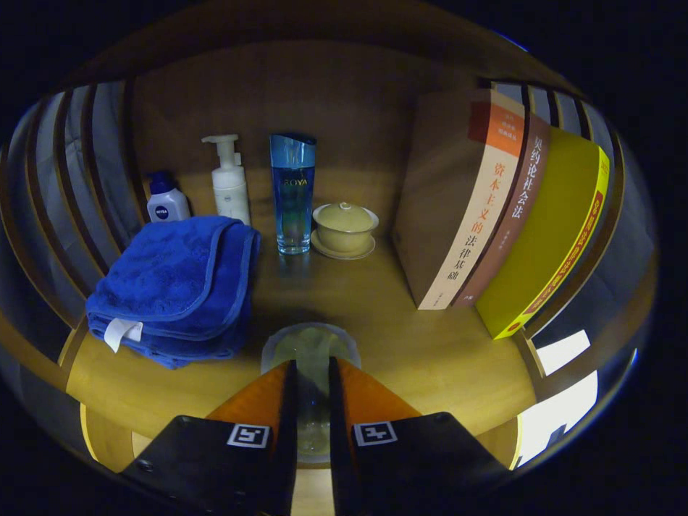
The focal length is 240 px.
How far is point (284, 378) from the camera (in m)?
0.116
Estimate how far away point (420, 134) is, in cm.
23.7
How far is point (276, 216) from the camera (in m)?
0.312
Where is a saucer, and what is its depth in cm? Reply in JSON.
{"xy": [343, 255], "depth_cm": 32.0}
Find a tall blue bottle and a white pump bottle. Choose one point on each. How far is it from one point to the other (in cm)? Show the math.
Tall blue bottle: pixel (293, 194), depth ≈ 27.7 cm
White pump bottle: pixel (229, 184), depth ≈ 28.7 cm
Offset in the image plane ≈ 9.1 cm
Depth offset = 28.7 − 27.7 = 1.0 cm
Straight-line distance = √(offset in the image plane² + depth offset²) = √(9.1² + 1.0²) = 9.2 cm
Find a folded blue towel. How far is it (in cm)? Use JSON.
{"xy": [173, 286], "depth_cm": 19.1}
